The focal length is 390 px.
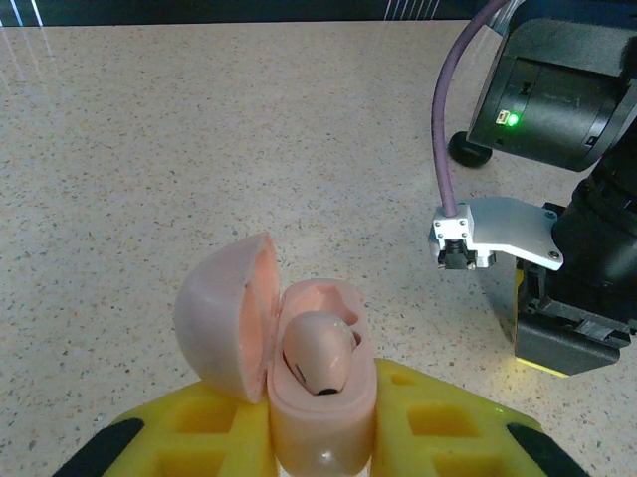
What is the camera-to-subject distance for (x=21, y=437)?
0.201 metres

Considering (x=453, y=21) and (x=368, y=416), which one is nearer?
(x=368, y=416)

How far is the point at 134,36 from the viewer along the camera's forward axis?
46.1 centimetres

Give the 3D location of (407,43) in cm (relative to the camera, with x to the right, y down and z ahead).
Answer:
(14.3, -31.2, 61.7)

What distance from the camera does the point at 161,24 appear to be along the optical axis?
502 mm

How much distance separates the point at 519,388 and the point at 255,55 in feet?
1.522

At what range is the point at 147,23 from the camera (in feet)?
1.622

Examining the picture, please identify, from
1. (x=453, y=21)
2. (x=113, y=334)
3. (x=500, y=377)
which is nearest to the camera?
(x=113, y=334)

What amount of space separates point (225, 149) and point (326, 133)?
11.4cm

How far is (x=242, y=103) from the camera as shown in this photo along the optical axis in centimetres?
42.3

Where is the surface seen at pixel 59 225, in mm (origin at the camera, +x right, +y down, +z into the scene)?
(-191, -10, 283)

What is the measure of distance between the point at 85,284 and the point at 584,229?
1.018 ft

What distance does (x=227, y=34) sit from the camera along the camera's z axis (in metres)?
0.511

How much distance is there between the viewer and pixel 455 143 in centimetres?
43.5

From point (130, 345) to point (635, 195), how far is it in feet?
0.957

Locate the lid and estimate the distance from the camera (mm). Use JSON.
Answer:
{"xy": [222, 318], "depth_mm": 63}

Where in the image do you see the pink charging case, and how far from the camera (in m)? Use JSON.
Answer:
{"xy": [324, 422], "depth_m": 0.063}

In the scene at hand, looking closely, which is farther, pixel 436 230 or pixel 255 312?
pixel 436 230

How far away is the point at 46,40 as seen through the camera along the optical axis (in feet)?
1.378
